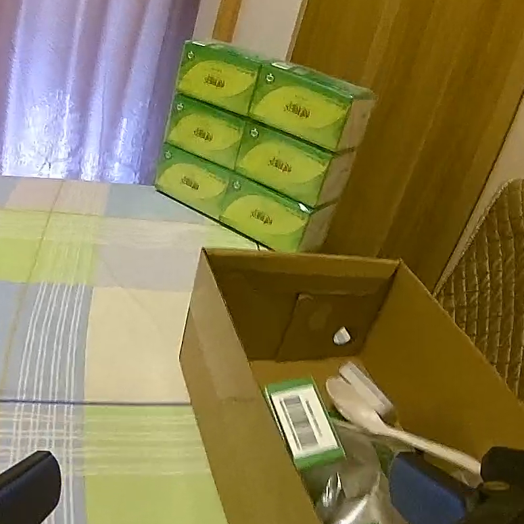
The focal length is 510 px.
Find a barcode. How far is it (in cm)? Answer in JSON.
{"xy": [306, 437], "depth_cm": 27.1}
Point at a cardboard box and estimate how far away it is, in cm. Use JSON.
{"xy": [310, 174], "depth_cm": 61.8}
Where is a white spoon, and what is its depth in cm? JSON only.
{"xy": [347, 401], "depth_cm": 41.7}
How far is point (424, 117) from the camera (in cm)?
79.8
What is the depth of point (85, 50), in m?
1.30
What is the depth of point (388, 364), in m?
0.51
